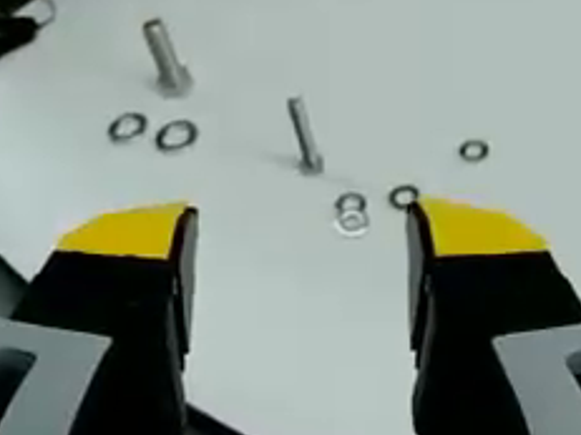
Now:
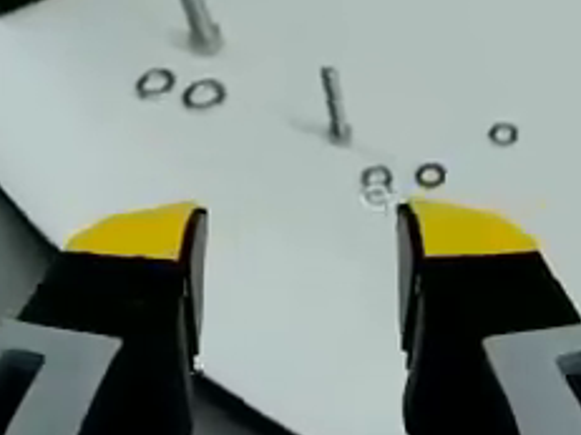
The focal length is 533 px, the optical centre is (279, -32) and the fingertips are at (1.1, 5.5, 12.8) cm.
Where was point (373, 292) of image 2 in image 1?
[356, 316]
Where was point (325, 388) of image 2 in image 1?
[319, 408]
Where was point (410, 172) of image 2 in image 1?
[383, 196]
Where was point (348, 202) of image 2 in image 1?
[323, 229]
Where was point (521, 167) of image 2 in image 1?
[495, 178]
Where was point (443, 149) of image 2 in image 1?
[414, 170]
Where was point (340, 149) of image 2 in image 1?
[312, 179]
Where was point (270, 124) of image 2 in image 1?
[242, 159]
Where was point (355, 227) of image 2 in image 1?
[333, 253]
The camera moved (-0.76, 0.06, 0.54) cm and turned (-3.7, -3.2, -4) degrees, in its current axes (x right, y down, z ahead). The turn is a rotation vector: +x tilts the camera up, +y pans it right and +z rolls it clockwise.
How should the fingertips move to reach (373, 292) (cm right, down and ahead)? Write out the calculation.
Same point in image 1: (356, 316)
Lens distortion: too large to triangulate
Estimated depth ≈ 23.5 cm
Right of the camera ≈ 4.8 cm
Down from the camera ≈ 16.8 cm
Offset = (right, down, depth) - fingertips = (4.8, 16.8, 23.5) - (1.1, 5.5, 12.8) = (3.7, 11.3, 10.7) cm
Between the fingers? no
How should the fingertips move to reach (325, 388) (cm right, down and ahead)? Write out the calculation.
Same point in image 1: (319, 408)
Lens distortion: too large to triangulate
Estimated depth ≈ 19.1 cm
Right of the camera ≈ 2.1 cm
Down from the camera ≈ 19.7 cm
Offset = (right, down, depth) - fingertips = (2.1, 19.7, 19.1) - (1.1, 5.5, 12.8) = (1.0, 14.2, 6.3) cm
Between the fingers? no
